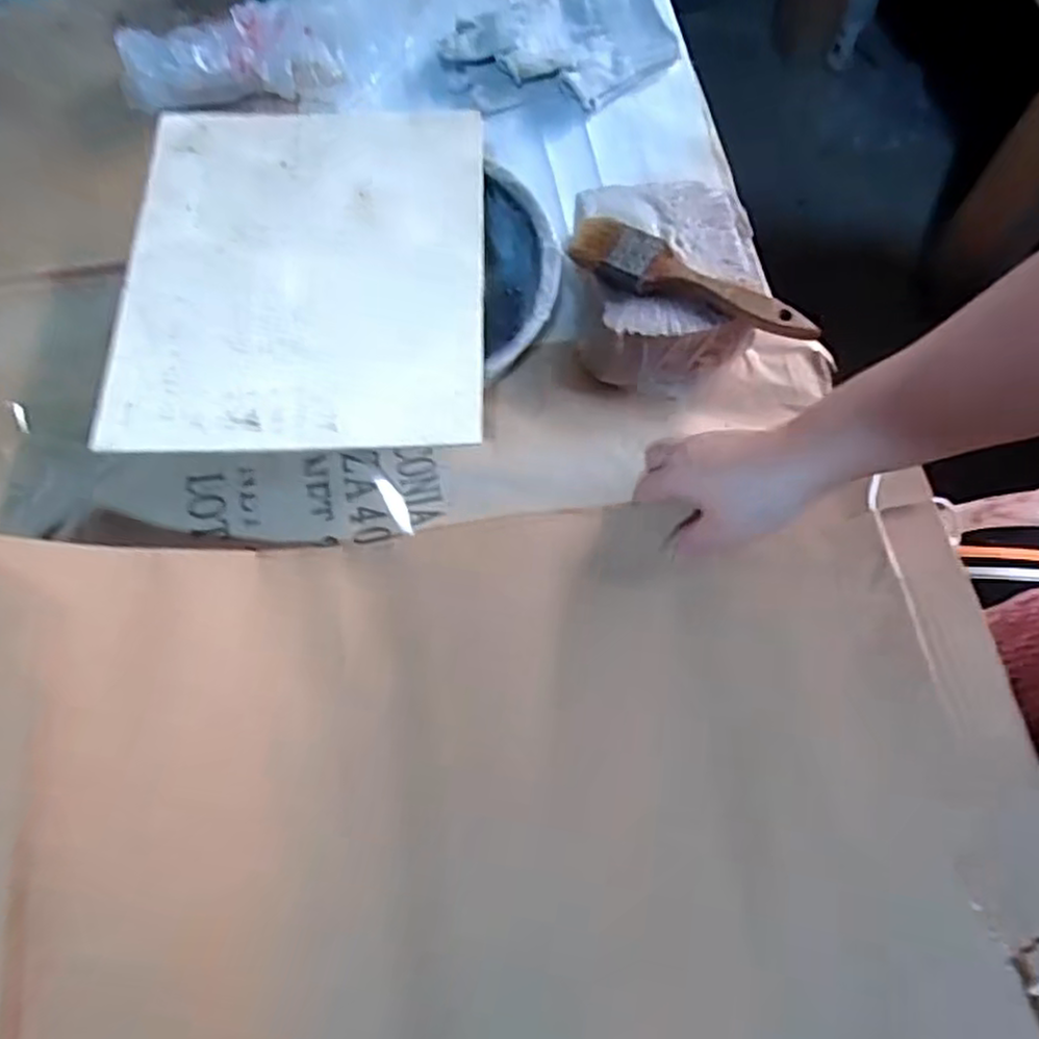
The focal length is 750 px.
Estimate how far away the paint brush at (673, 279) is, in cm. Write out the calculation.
Edges: (573, 233), (818, 339)
Physical size across the view ~ 18.2 cm
Size in the image = sqrt((818 - 573)**2 + (339 - 233)**2) = 267 px
Distance from the camera = focal length * physical size / size in the image = 750 * 18.2 / 267 = 51.1 cm
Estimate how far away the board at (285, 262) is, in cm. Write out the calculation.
Edges: (122, 285), (484, 285)
Physical size across the view ~ 24.5 cm
Size in the image = 484 - 122 = 362 px
Distance from the camera = focal length * physical size / size in the image = 750 * 24.5 / 362 = 50.8 cm
